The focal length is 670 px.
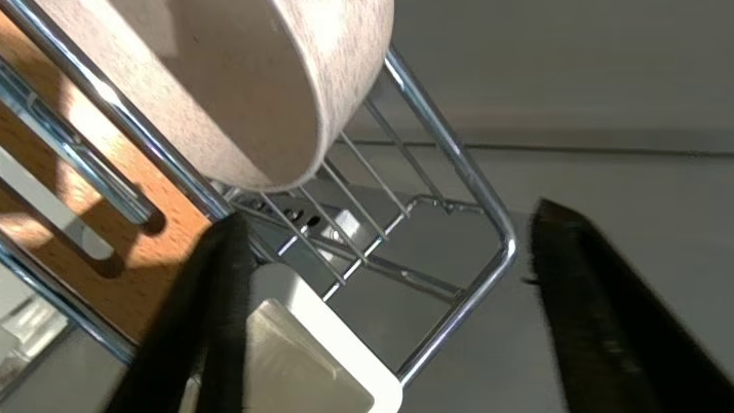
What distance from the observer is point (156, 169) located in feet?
0.643

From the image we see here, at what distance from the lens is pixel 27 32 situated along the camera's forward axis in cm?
17.9

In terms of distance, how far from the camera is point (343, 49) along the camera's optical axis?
176mm

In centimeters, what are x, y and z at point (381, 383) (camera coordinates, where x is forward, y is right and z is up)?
(23.3, 0.5, -6.3)

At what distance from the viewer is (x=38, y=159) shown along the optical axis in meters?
0.182

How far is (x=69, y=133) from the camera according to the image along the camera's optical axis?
185 millimetres

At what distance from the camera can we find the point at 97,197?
0.190m

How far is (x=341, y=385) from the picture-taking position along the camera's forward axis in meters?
0.250

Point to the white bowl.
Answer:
(204, 22)

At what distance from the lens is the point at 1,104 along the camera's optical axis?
0.178m

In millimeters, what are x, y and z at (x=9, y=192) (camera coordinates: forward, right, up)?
(180, -98, 4)
